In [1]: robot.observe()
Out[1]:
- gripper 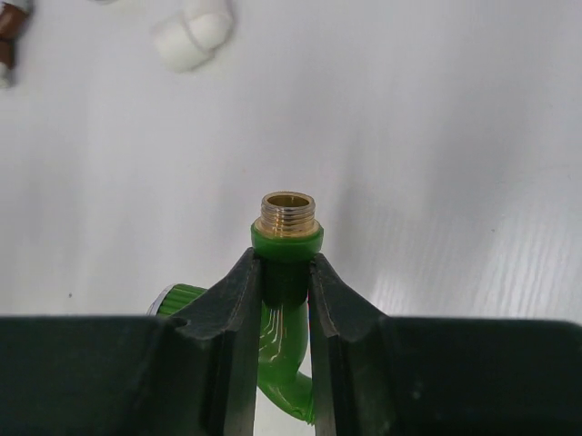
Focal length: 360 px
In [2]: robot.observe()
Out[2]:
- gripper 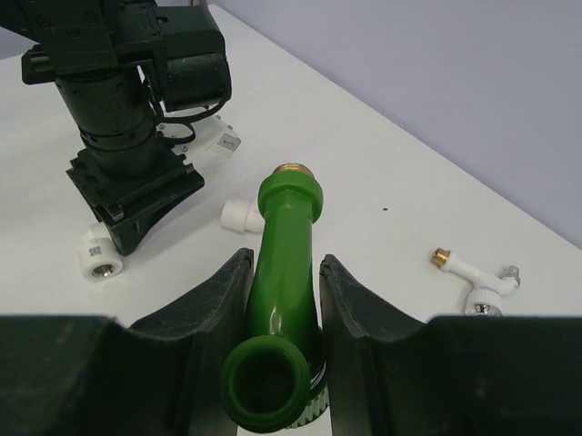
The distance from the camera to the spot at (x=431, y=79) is 0.539 metres.
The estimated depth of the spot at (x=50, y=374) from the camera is 0.033 metres.
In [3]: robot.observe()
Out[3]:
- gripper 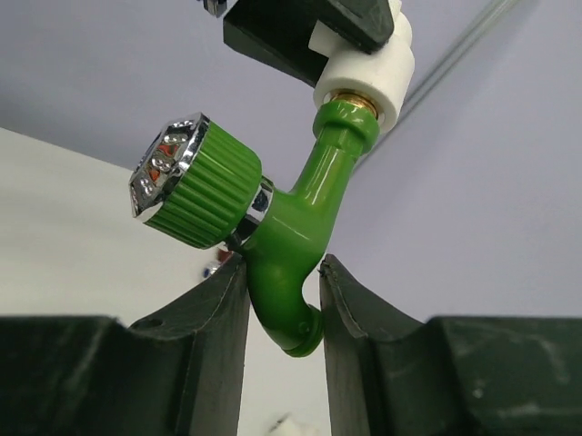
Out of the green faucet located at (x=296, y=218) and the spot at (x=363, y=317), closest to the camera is the spot at (x=363, y=317).
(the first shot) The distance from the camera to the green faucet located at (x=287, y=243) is 0.125 metres.
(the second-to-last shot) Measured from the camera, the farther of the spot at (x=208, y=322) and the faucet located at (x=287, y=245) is the faucet located at (x=287, y=245).
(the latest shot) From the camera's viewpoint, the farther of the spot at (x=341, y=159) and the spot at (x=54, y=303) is the spot at (x=54, y=303).
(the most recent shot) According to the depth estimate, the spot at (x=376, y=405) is 0.062 metres from the camera.
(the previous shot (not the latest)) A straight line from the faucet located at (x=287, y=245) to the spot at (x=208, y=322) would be 0.047 metres long.
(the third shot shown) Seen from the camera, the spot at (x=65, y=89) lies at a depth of 0.549 metres.
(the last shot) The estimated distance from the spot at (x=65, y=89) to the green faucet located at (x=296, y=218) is 0.589 metres.
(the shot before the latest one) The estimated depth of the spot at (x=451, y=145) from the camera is 0.575 metres.
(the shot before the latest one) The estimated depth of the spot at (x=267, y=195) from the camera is 0.140 metres.
